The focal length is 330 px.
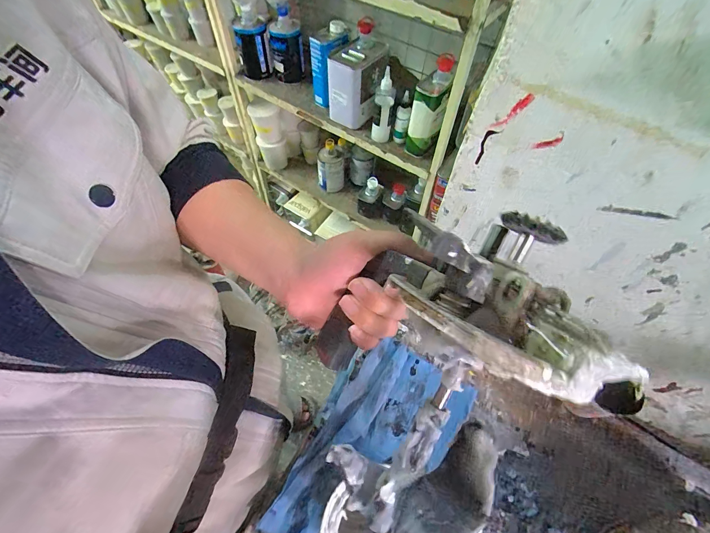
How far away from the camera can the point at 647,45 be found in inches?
8.35

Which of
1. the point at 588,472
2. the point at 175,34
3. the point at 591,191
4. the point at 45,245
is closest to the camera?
the point at 45,245

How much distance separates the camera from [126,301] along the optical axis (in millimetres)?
219

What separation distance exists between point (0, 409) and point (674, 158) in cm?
45.9

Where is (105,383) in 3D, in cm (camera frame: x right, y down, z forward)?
(-17.5, 8.2, 23.2)

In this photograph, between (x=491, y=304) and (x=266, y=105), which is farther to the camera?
(x=266, y=105)

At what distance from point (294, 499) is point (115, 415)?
268 millimetres

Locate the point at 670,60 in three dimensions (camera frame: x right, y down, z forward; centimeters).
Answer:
(20.0, -13.1, 21.0)

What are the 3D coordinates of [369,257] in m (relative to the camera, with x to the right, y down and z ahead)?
(0.012, -0.008, 0.268)

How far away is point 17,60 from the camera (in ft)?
0.542

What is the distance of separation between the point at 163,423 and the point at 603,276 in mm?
436

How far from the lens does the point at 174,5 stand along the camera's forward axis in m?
0.895

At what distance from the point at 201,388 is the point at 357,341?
138mm

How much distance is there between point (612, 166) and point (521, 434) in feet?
1.178

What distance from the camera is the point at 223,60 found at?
93.8cm

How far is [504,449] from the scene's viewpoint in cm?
44.4

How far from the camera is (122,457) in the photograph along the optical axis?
8.74 inches

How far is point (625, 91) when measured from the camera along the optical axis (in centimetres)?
24.0

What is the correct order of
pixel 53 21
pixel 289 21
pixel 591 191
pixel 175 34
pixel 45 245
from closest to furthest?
pixel 45 245 → pixel 53 21 → pixel 591 191 → pixel 289 21 → pixel 175 34

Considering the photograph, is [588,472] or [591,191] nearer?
[591,191]

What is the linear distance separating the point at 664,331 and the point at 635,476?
21.3cm

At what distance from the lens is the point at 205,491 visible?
30.5cm

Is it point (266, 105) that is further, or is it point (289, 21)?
point (266, 105)
